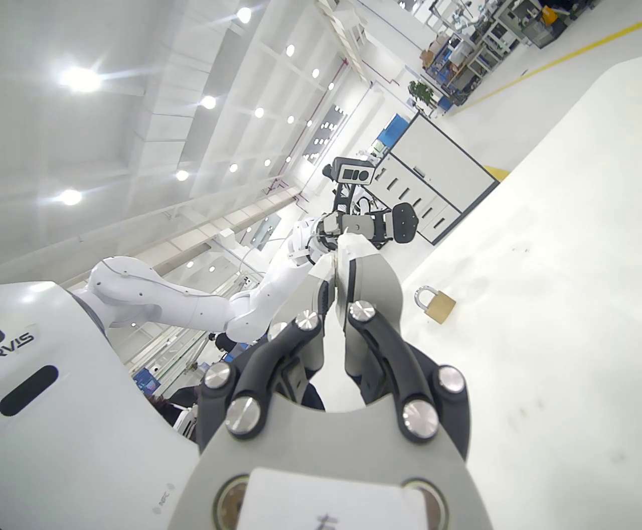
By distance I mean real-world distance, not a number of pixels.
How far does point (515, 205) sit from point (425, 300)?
8.86 inches

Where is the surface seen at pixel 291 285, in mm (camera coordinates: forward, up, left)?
(508, -62, 86)

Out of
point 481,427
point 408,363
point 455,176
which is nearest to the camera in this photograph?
point 408,363

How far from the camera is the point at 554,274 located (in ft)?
0.857

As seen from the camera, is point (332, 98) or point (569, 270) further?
point (332, 98)

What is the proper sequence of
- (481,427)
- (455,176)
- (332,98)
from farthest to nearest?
1. (332,98)
2. (455,176)
3. (481,427)

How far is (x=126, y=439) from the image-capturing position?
12.14 inches

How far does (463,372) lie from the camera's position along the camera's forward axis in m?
0.285

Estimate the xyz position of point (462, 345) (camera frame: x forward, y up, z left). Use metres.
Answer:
(0.317, -0.117, -0.169)

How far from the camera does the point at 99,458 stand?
268mm

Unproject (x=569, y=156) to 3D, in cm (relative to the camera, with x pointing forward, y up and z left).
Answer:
(35.9, 15.3, -36.3)

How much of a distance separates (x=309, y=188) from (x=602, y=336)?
626.2 cm

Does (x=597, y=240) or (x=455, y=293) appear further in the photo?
(x=455, y=293)

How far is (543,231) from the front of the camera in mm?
315

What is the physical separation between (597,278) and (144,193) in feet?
16.130

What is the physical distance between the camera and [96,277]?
0.420 m

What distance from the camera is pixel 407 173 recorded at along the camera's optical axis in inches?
89.79

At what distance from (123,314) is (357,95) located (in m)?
7.031

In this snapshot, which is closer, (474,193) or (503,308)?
(503,308)

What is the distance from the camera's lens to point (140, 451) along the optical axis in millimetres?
315

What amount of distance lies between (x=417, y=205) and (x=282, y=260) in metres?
2.140

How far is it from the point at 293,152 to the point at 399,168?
193.89 inches

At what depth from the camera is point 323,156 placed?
6.360m
